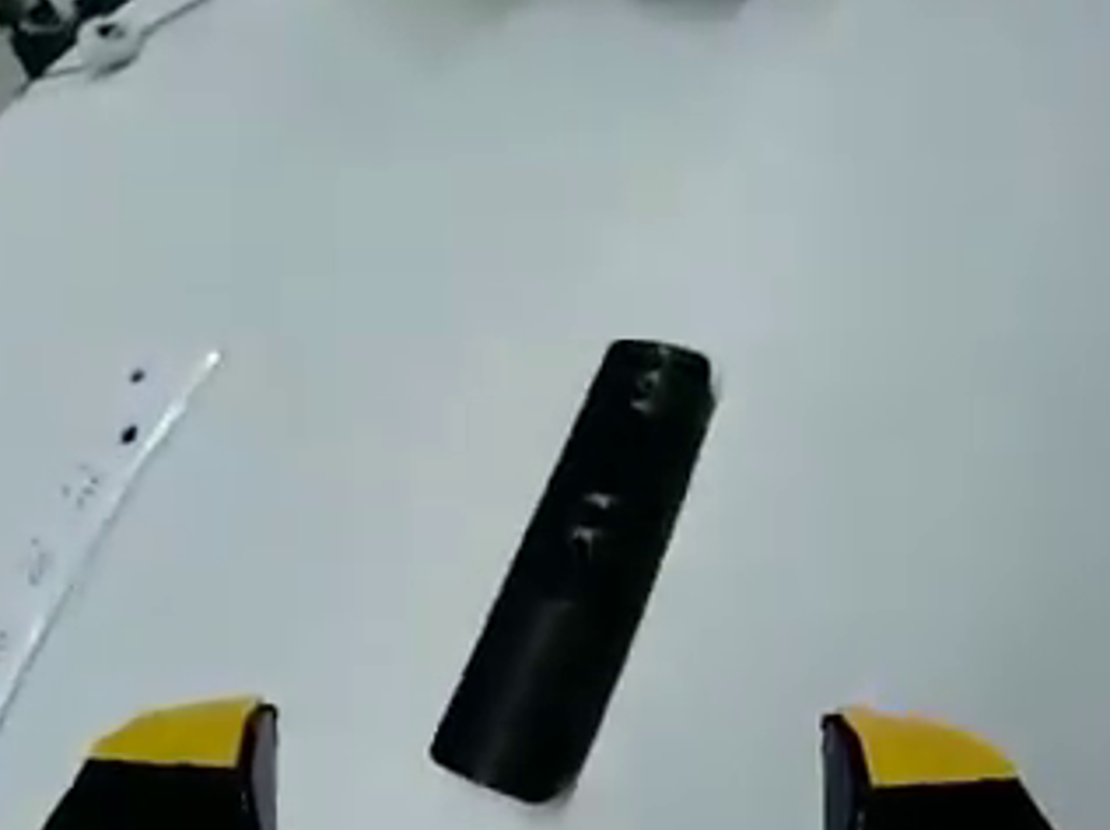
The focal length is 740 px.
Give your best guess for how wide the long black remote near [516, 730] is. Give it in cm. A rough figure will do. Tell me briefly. The real-world width of the long black remote near [516, 730] is close to 4 cm.
